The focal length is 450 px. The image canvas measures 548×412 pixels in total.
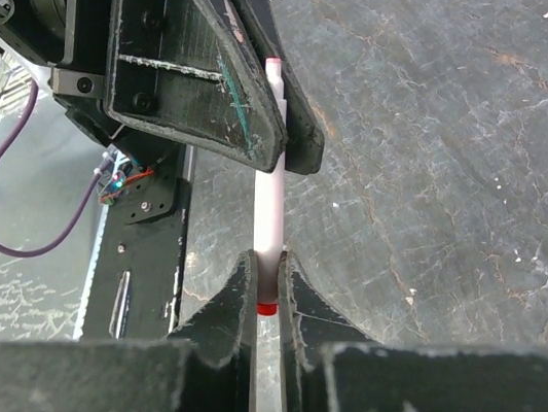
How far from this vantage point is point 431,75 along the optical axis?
0.42 metres

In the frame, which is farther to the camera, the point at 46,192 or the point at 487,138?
the point at 46,192

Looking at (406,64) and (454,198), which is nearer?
(454,198)

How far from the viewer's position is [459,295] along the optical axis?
1.017 feet

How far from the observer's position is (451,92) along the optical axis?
40.3 centimetres

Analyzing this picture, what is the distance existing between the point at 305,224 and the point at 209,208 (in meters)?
0.12

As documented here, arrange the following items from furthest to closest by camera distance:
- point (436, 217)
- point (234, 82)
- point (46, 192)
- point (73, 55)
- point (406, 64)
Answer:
point (46, 192) > point (406, 64) > point (436, 217) > point (73, 55) > point (234, 82)

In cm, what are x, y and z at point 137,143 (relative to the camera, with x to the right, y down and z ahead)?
(-15.3, -7.0, 49.8)

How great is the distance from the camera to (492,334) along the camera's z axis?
288 mm

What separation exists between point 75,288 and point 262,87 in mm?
441

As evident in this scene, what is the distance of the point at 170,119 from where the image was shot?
16.8 cm

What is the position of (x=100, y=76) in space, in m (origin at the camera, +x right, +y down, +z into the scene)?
(-0.069, -0.051, 0.176)

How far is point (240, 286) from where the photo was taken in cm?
10.8

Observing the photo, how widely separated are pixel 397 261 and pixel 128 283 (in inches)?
10.84

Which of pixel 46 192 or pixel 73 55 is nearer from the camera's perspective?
pixel 73 55

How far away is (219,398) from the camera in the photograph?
0.05m

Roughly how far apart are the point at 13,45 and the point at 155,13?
176 mm

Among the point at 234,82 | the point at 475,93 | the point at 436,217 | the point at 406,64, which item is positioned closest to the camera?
the point at 234,82

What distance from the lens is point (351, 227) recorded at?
0.38 meters

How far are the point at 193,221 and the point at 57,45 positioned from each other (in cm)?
23.2

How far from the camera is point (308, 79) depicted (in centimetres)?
50.1

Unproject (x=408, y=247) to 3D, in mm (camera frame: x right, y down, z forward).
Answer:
(105, 32, 345)

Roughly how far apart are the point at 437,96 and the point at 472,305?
19.9 cm
